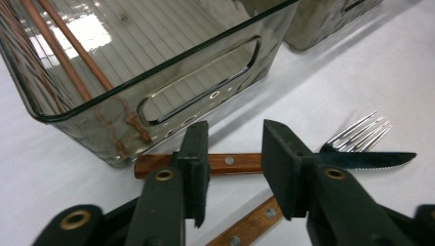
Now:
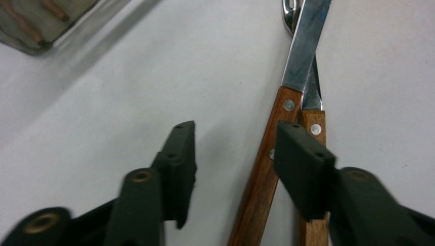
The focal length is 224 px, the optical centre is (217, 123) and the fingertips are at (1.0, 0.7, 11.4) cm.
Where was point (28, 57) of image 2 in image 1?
[107, 167]
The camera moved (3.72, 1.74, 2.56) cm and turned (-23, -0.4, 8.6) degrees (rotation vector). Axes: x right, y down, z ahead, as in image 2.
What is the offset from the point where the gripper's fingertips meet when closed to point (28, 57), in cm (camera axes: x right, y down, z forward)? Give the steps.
Match in image 1: (107, 167)
Lens distortion: small
Corrected for the turn = (107, 167) rotated by (23, 0.4, -8.6) degrees = (111, 92)
Disparity in x = 111 - 28 = 83 px
Pixels from centre = 111 - 217 = -106 px
Depth = (focal length * move right - pixels from centre * move ahead) / disparity = (224 * 3.72 - (-106) * 2.56) / 83 = (833.28 - (-271.36)) / 83 = 1104.64 / 83 = 13.3 cm
Right of the camera: about -11.4 cm
Down from the camera: about -3.9 cm
From the fingertips = (right, down, depth) - fingertips = (-11.4, -3.9, 13.3) - (1.0, 0.7, 11.4) = (-12.4, -4.6, 1.9) cm
Would closing now pinch that exact spot? no
